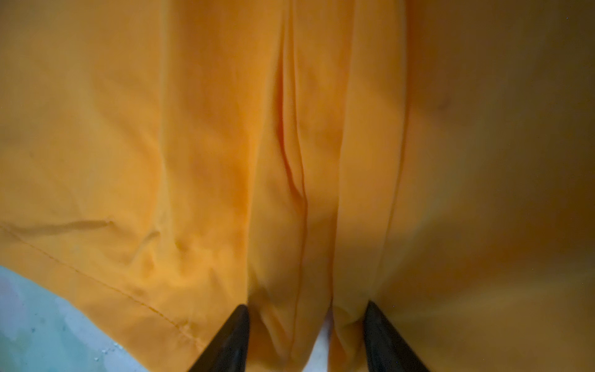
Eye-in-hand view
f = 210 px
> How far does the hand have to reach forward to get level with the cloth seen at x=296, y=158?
Estimated 0.7 inches.
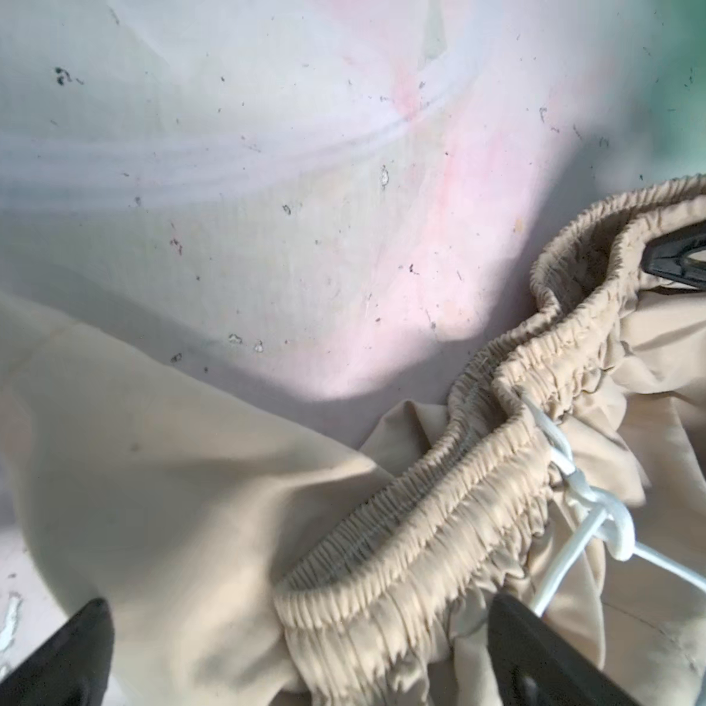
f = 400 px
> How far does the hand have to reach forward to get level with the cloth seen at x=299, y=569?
Estimated 1.0 inches.
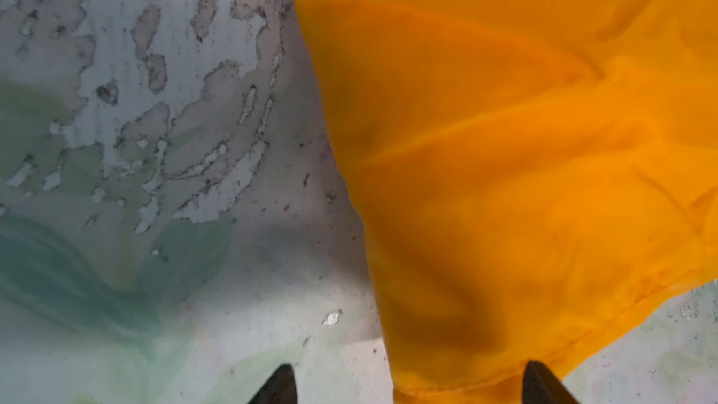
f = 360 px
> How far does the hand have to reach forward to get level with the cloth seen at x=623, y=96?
Estimated 1.6 inches.
